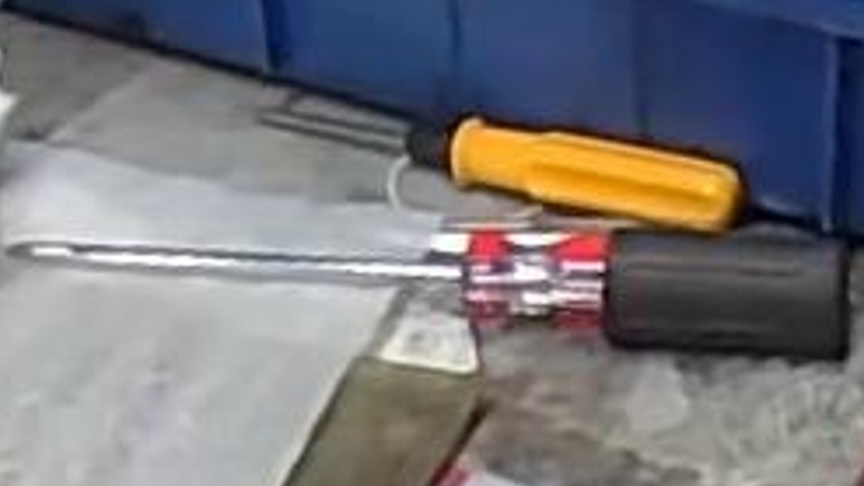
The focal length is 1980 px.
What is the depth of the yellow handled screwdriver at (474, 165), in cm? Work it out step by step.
Opposite edges: (264, 122), (745, 196)
Actual size across the line of sight ≈ 11.3 cm
Apparent size = √((745 − 264)² + (196 − 122)²) = 487 px
Depth = focal length × actual size ÷ apparent size = 1980 × 11.3 ÷ 487 = 45.9 cm
